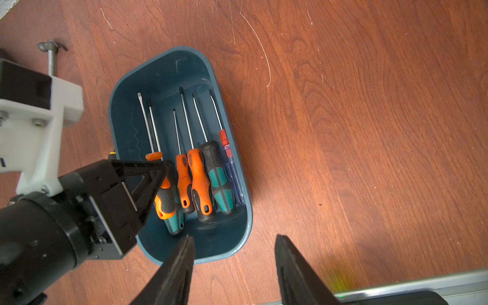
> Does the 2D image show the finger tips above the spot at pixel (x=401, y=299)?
yes
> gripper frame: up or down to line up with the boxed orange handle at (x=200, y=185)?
down
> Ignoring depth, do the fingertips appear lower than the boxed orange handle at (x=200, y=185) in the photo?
yes
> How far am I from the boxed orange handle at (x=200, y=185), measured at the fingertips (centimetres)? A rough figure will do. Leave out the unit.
16
